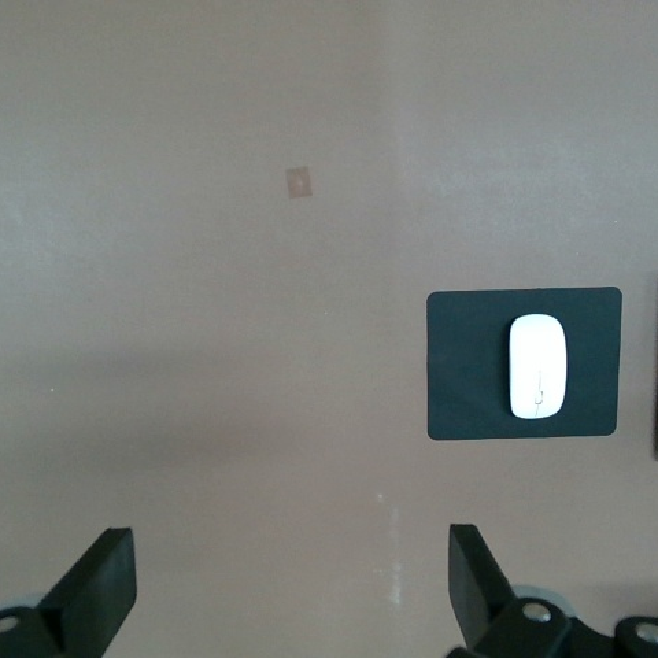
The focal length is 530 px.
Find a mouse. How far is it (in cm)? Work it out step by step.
Position in the image: (536, 365)
Edges: (538, 314), (538, 418)
Size in the image = 418 - 314 = 104 px
Real size ~ 11.2 cm
Depth = focal length * real size / size in the image = 530 * 11.2 / 104 = 57.1 cm
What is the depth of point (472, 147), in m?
0.529
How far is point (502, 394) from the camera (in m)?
0.570
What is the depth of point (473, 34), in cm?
51.2
